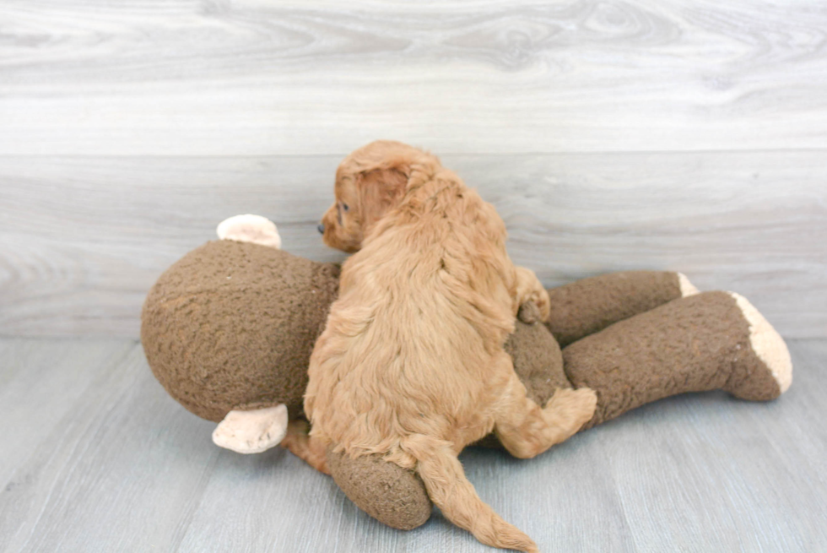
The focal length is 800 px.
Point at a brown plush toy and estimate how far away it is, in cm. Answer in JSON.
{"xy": [283, 311], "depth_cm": 67.9}
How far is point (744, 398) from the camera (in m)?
0.770
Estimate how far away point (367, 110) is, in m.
0.772
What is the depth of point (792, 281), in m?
0.847
